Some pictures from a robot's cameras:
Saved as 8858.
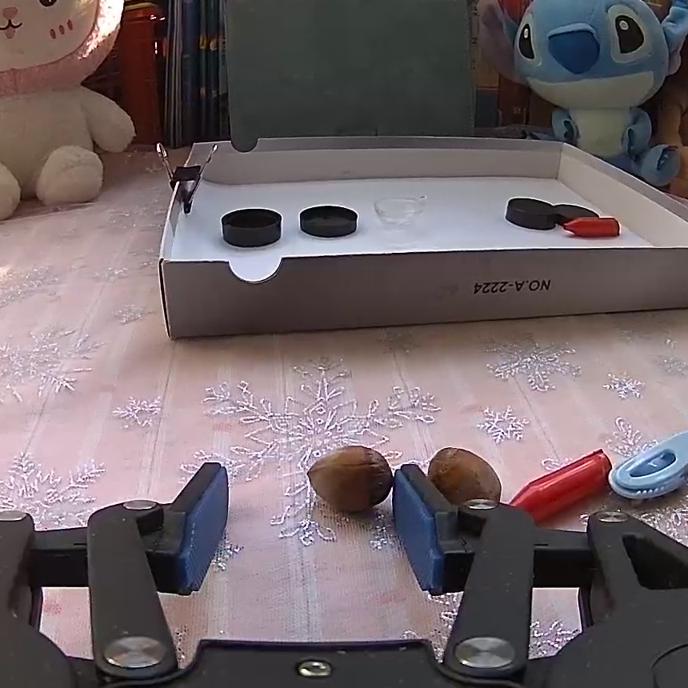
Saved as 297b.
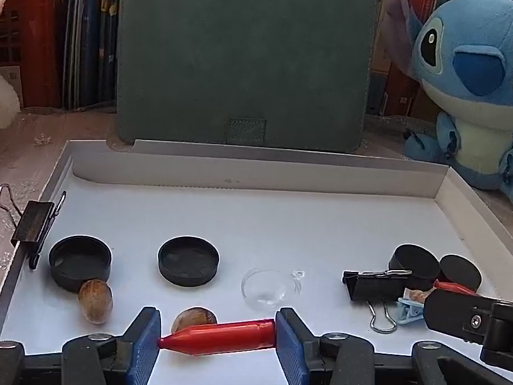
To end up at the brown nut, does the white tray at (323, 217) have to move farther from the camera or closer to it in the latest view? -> Closer
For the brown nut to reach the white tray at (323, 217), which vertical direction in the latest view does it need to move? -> Up
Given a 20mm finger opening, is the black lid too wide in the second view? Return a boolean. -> True
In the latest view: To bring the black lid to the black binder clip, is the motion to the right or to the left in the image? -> Left
